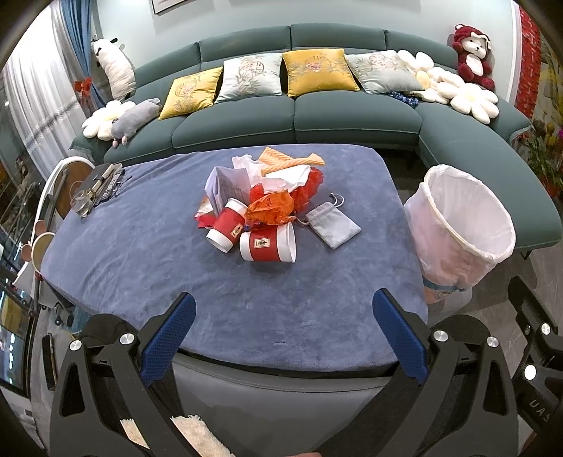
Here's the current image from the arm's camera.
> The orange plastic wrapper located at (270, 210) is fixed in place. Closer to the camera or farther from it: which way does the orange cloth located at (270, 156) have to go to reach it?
closer
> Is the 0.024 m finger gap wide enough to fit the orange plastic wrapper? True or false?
false
